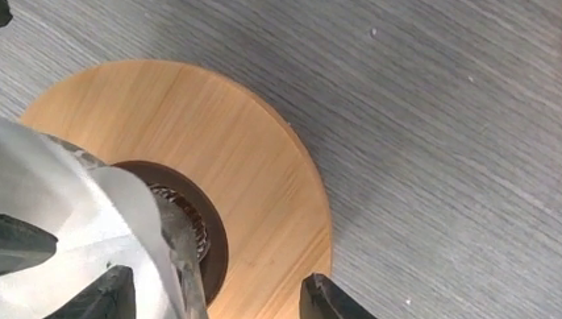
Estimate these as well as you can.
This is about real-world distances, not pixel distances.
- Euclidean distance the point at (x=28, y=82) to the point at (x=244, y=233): 17.1 cm
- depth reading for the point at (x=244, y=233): 17.4 cm
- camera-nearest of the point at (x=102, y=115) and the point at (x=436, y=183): the point at (x=102, y=115)
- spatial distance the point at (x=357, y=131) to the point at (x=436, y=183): 4.1 cm
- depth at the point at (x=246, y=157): 17.0 cm
